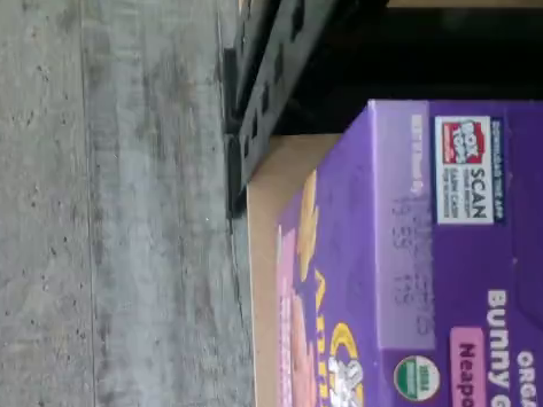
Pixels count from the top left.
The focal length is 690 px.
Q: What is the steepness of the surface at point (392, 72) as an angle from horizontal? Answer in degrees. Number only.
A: 55
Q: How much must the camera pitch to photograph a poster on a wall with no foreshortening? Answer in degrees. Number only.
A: 76
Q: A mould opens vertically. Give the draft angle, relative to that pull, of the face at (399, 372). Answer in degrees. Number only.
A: 78
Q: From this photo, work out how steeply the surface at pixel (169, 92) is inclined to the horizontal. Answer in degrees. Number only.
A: 0
